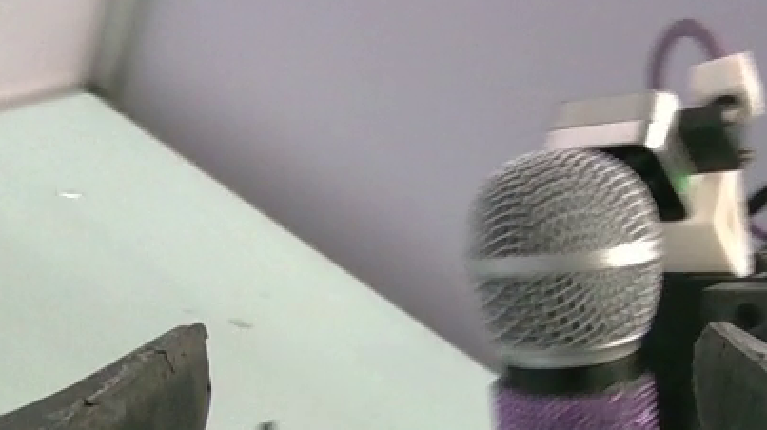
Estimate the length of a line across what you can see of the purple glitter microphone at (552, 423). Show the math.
Real size ≈ 4.0 cm
Endpoints: (495, 423), (657, 423)
Apparent size = 657 - 495 = 162 px
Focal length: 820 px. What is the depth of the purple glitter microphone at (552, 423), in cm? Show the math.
Distance = focal length * real size / apparent size = 820 * 4.0 / 162 = 20.2 cm
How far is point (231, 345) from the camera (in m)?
0.688
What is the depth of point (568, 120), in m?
0.267
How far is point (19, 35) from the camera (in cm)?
81.3
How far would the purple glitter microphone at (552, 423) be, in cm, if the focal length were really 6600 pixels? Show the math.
Distance = focal length * real size / apparent size = 6600 * 4.0 / 162 = 163.0 cm
